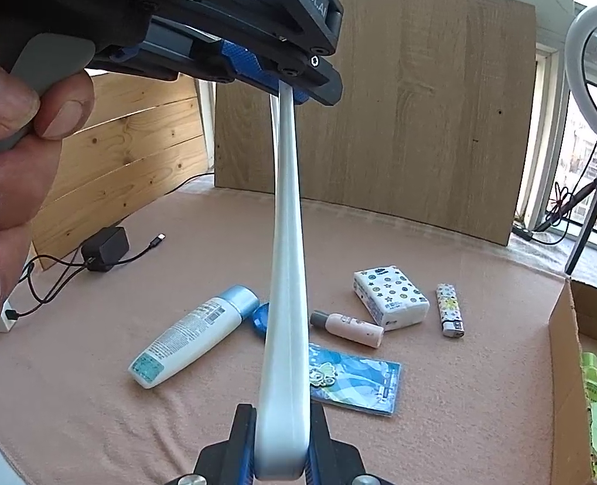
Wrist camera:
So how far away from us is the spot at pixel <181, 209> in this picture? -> 62.5 cm
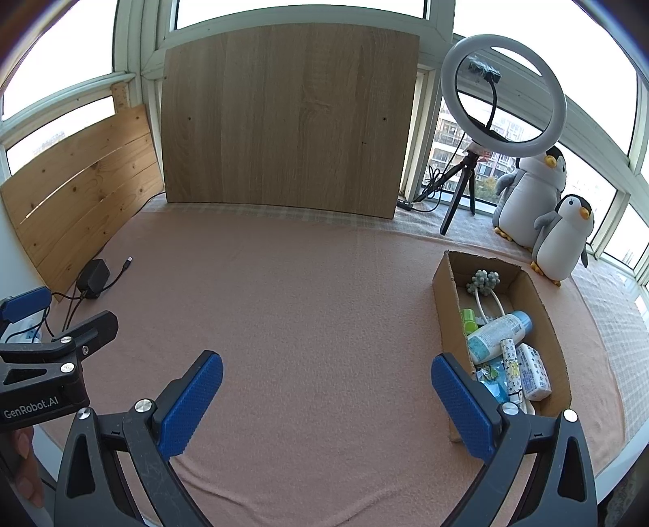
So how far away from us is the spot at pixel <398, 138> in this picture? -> 41.1 cm
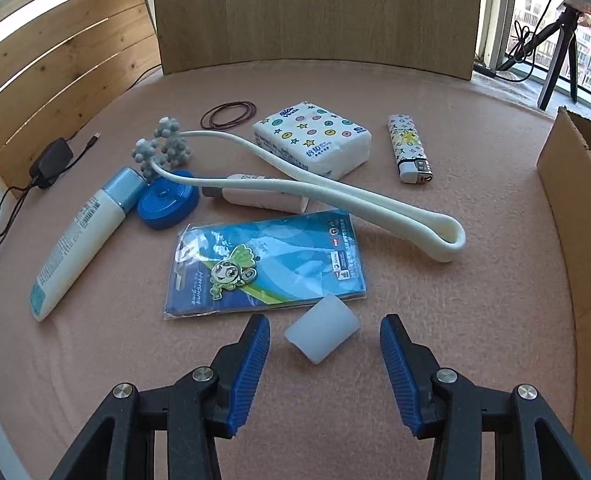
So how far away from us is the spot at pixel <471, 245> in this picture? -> 14.4 cm
